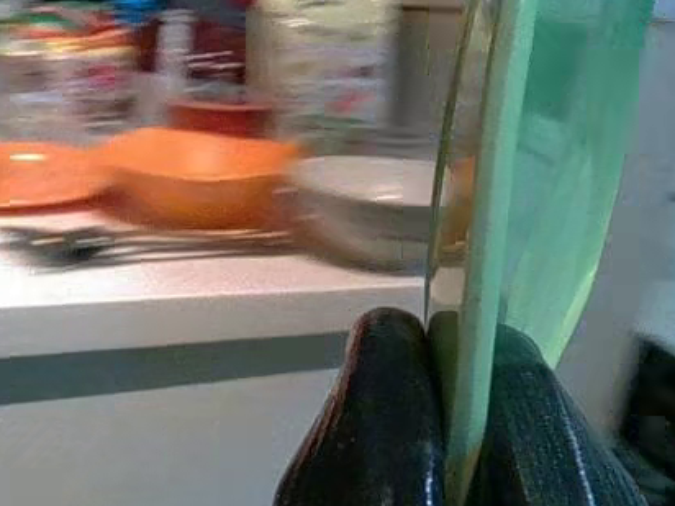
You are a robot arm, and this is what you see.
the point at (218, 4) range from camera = 0.903 m
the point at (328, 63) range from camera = 0.804 m
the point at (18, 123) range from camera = 0.801 m
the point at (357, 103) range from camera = 0.834 m
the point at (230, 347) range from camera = 0.497 m
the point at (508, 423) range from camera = 0.064 m
